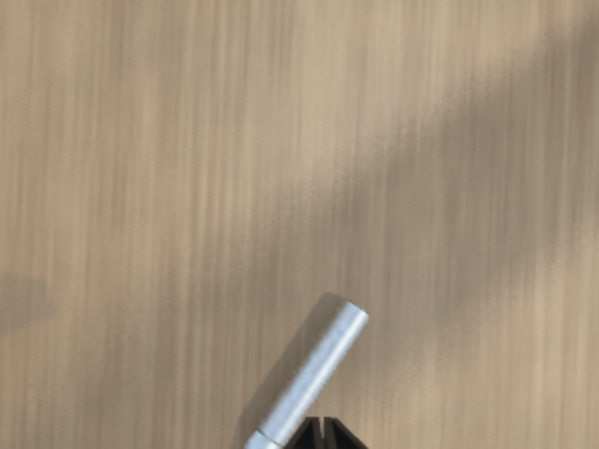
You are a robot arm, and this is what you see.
The range from the camera to the spot at (466, 304) is 0.248 meters.
The spot at (42, 378) lies at roughly 0.216 meters from the camera.
The camera depth at the spot at (326, 7) is 0.236 meters.
The camera is separated from the spot at (74, 250) by 0.218 meters.
Seen from the camera, the spot at (34, 82) lies at a depth of 0.215 meters.
